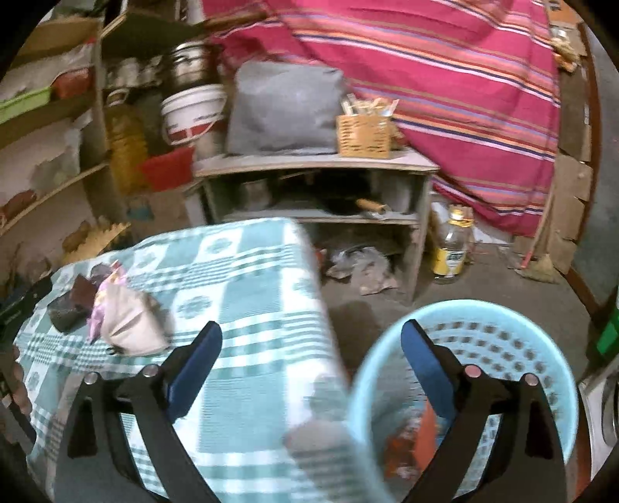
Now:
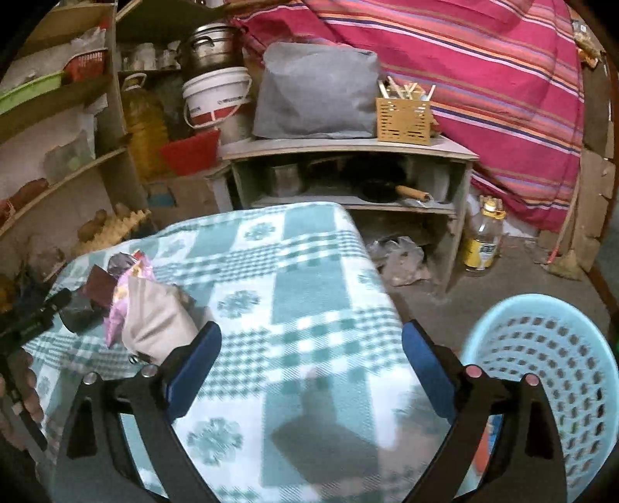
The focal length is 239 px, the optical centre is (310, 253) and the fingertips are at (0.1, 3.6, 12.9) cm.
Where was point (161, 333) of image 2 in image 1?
[131, 328]
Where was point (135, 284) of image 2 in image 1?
[112, 289]
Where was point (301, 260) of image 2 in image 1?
[249, 271]
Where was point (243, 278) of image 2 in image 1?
[201, 286]
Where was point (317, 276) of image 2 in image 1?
[259, 284]
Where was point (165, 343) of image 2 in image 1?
[134, 336]
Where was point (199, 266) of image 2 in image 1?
[166, 276]
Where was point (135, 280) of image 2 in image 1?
[112, 286]
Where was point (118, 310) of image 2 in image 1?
[99, 311]
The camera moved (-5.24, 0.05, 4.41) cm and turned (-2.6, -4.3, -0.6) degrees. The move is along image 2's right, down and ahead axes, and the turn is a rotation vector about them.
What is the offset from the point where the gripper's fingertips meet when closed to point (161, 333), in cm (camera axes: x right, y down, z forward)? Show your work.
Match in image 1: (131, 328)
Lens distortion: too large to triangulate
Depth by eye ≈ 18.2 cm
Right of the camera ≈ -13.9 cm
Down from the camera ≈ 7.4 cm
Offset = (right, down, depth) - fingertips = (-13.9, 7.4, 18.2) - (0.1, 3.6, 12.9) = (-14.0, 3.8, 5.3) cm
Between the fingers? no
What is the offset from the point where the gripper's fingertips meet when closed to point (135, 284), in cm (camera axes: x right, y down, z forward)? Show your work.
Match in image 1: (112, 289)
Lens distortion: too large to triangulate
Depth by eye ≈ 19.9 cm
Right of the camera ≈ -18.4 cm
Down from the camera ≈ 3.2 cm
Offset = (right, down, depth) - fingertips = (-18.4, 3.2, 19.9) - (0.1, 3.6, 12.9) = (-18.5, -0.4, 7.0) cm
Between the fingers? no
